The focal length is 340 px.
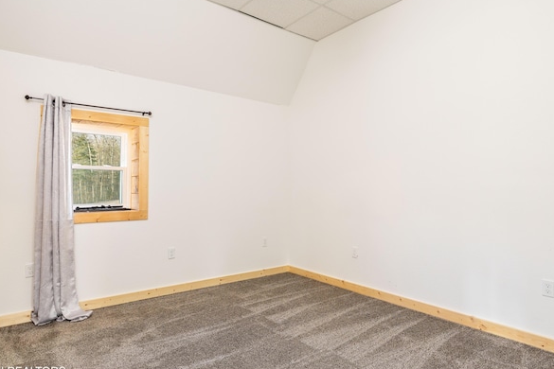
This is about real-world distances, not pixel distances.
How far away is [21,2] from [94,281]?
2.47 m

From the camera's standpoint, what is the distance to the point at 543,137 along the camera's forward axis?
2.45 m

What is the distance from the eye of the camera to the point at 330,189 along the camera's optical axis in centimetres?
417

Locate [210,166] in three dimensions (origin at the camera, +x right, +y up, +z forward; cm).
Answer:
(-80, 22, 411)

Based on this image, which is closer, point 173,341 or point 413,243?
point 173,341

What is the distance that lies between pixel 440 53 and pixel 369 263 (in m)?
2.21

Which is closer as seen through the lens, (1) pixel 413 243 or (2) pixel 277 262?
(1) pixel 413 243

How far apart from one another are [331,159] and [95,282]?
2882 millimetres

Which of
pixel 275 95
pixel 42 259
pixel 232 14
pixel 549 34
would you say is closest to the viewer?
pixel 549 34

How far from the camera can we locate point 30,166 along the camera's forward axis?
3015 mm

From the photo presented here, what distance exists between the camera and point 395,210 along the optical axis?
11.2ft

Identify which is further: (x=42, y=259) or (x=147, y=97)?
(x=147, y=97)

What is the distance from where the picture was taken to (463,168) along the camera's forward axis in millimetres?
2896

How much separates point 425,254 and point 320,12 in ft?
8.78

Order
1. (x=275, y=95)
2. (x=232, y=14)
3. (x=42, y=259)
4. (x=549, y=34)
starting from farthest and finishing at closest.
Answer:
1. (x=275, y=95)
2. (x=232, y=14)
3. (x=42, y=259)
4. (x=549, y=34)

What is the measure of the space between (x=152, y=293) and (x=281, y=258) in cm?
180

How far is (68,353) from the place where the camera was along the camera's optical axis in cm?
239

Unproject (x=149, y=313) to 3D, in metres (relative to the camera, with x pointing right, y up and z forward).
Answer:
(-1.19, -1.21, 3.17)

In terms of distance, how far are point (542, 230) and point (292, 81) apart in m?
3.25

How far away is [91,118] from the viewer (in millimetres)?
3310

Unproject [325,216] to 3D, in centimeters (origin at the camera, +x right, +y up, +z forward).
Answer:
(61, -40, 426)

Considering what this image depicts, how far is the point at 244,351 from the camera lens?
7.92ft

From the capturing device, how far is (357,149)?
3.84m
